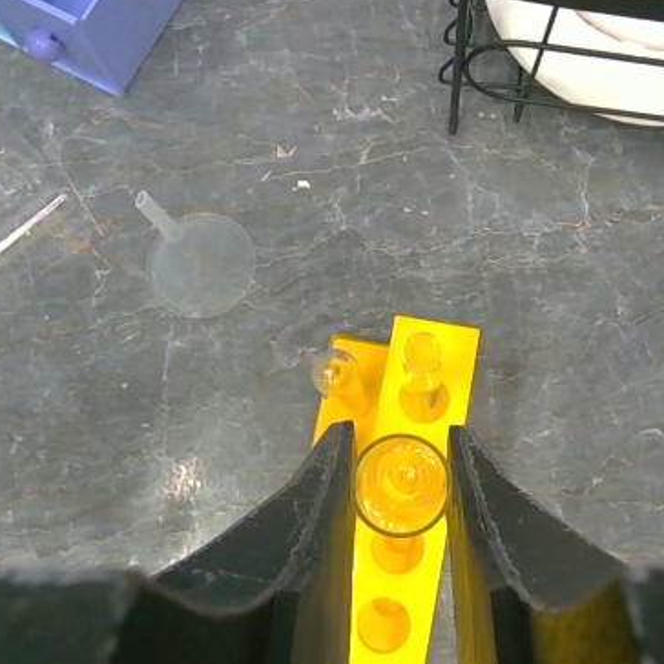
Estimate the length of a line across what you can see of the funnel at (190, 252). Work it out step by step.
Actual size ≈ 6.2 cm
Edges: (173, 312), (203, 212)
Size in pixels = √((203 − 173)² + (312 − 212)²) = 104 px
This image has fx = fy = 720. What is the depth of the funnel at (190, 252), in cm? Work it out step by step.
Depth = focal length × actual size / size in pixels = 720 × 6.2 / 104 = 42.9 cm
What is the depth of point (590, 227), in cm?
42.4
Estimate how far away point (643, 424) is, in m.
0.400
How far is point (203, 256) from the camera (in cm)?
41.8
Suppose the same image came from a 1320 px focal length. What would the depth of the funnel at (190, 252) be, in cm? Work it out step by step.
Depth = focal length × actual size / size in pixels = 1320 × 6.2 / 104 = 78.7 cm
